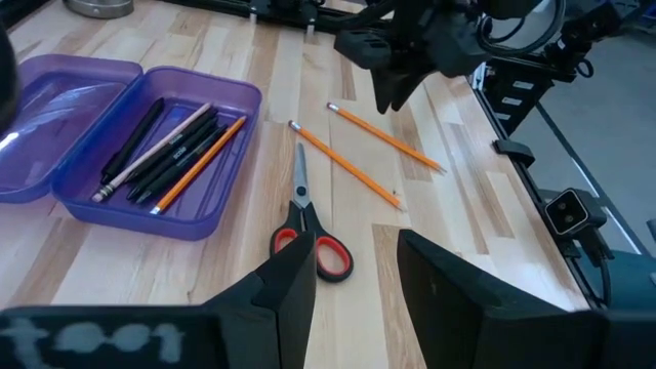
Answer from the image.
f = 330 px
Query: Want to know: the orange pencil at pixel (344, 113) or the scissors at pixel (301, 208), nearer the gripper tips?
Result: the scissors
